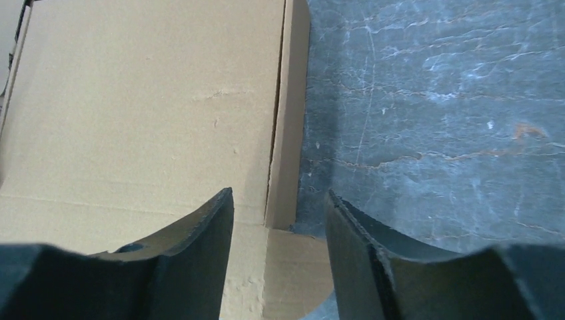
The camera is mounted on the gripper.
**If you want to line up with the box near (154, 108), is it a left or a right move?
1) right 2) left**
2) left

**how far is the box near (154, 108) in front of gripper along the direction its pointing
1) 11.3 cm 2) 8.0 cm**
2) 8.0 cm

